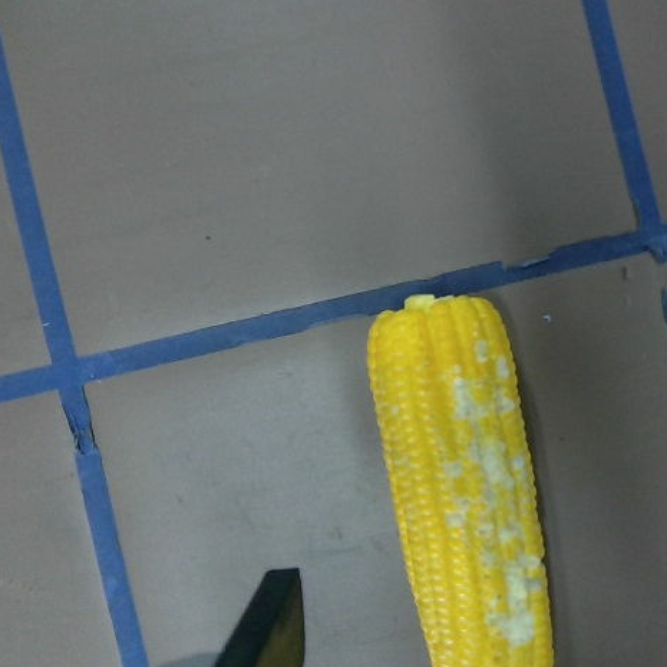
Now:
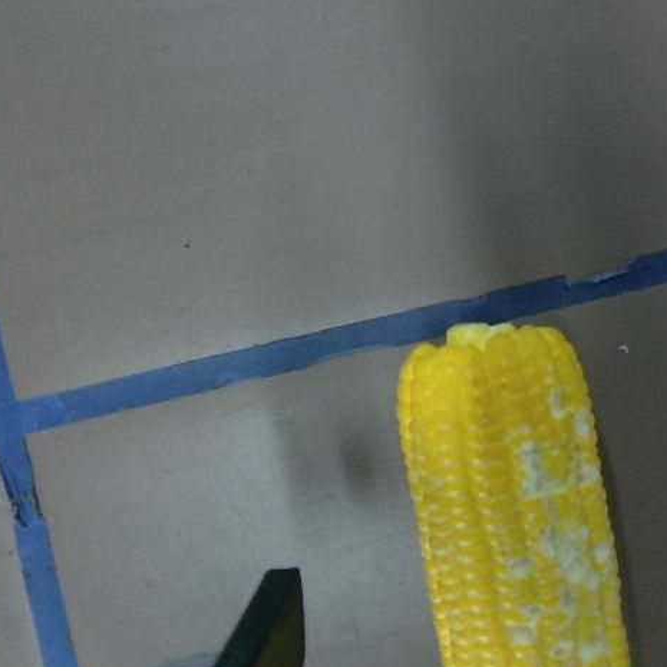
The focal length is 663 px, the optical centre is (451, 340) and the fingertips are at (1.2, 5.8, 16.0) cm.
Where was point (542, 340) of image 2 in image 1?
[472, 306]
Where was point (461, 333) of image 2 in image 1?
[413, 301]
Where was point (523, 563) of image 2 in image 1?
[456, 466]
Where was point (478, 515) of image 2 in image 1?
[423, 432]
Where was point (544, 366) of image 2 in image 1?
[471, 324]
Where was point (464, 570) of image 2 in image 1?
[414, 474]
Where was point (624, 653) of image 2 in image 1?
[535, 540]
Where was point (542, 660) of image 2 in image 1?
[471, 538]
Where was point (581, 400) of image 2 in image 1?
[502, 351]
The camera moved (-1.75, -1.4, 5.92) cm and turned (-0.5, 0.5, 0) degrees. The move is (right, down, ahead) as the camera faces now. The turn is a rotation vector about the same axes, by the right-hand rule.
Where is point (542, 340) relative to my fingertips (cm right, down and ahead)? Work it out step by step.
Same point in image 1: (472, 306)
Lens distortion: small
With the camera's turn undone = (472, 306) rotated by (0.5, -0.5, 0) degrees = (466, 300)
Parallax in x = 466 - 542 = -76 px
Pixels from centre = 466 - 451 = 15 px
Depth = (focal length * move right - pixels from centre * move ahead) / parallax = (663 * (-1.75) - 15 * 5.92) / (-76) = (-1160.25 - 88.8) / (-76) = -1249.05 / (-76) = 16.4 cm
Right of the camera = (x - centre x) * depth / focal length = (542 - 451) * 16.4 / 663 = 2.3 cm
Down from the camera = (y - centre y) * depth / focal length = (340 - 340) * 16.4 / 663 = 0.0 cm
Offset = (right, down, depth) - fingertips = (2.3, 0.0, 16.4) - (1.2, 5.8, 16.0) = (1.1, -5.8, 0.4) cm
Would the fingertips close on that exact spot? no
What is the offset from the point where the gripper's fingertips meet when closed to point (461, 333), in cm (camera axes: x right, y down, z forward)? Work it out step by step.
Same point in image 1: (413, 301)
Lens distortion: small
With the camera's turn undone = (413, 301) rotated by (0.5, -0.5, 0) degrees = (407, 295)
Parallax in x = 407 - 461 = -54 px
Pixels from centre = 407 - 451 = -44 px
Depth = (focal length * move right - pixels from centre * move ahead) / parallax = (663 * (-1.75) - (-44) * 5.92) / (-54) = (-1160.25 - (-260.48)) / (-54) = -899.77 / (-54) = 16.7 cm
Right of the camera = (x - centre x) * depth / focal length = (461 - 451) * 16.7 / 663 = 0.3 cm
Down from the camera = (y - centre y) * depth / focal length = (333 - 340) * 16.7 / 663 = -0.2 cm
Offset = (right, down, depth) - fingertips = (0.3, -0.2, 16.7) - (1.2, 5.8, 16.0) = (-0.9, -6.0, 0.7) cm
Would the fingertips close on that exact spot? no
